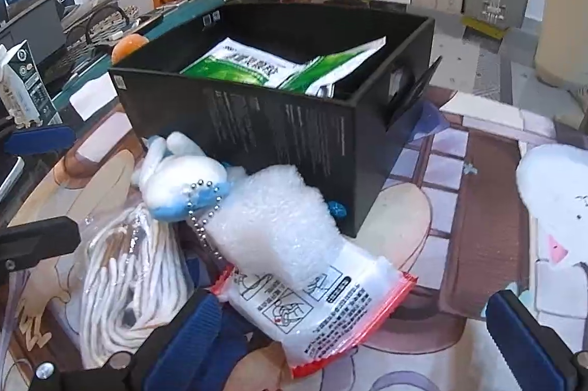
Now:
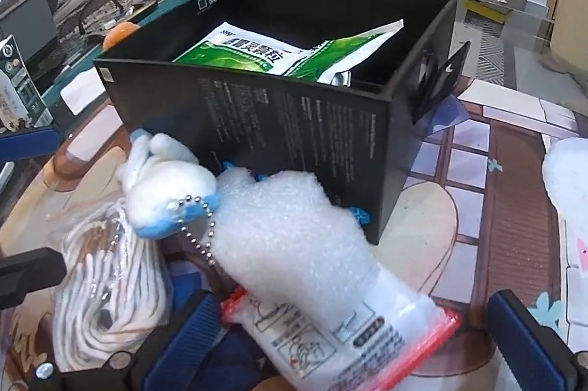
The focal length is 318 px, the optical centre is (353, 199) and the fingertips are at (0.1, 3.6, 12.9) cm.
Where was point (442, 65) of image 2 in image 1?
[419, 78]
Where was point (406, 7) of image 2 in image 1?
[389, 26]
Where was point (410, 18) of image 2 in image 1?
[392, 36]
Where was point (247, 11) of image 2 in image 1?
[247, 28]
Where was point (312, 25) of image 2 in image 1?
[305, 42]
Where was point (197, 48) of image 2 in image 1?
[202, 61]
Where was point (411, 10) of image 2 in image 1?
[393, 29]
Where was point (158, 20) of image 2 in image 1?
[166, 35]
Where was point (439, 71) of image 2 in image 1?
[416, 83]
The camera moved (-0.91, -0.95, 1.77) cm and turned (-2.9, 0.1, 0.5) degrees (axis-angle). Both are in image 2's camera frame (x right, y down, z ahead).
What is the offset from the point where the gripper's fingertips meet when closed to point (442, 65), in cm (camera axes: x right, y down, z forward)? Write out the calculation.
In image 1: (419, 78)
Lens distortion: too large to triangulate
Depth by eye ≈ 14.3 cm
Right of the camera ≈ 4.4 cm
Down from the camera ≈ -6.7 cm
Offset = (right, down, depth) − fingertips = (4.4, -6.7, 14.3) − (0.1, 3.6, 12.9) = (4.3, -10.3, 1.4) cm
Between the fingers? no
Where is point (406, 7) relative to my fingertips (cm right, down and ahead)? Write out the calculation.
In image 1: (389, 26)
Lens distortion: too large to triangulate
Depth by eye ≈ 15.5 cm
Right of the camera ≈ 3.0 cm
Down from the camera ≈ -10.9 cm
Offset = (right, down, depth) − fingertips = (3.0, -10.9, 15.5) − (0.1, 3.6, 12.9) = (2.9, -14.5, 2.6) cm
Between the fingers? no
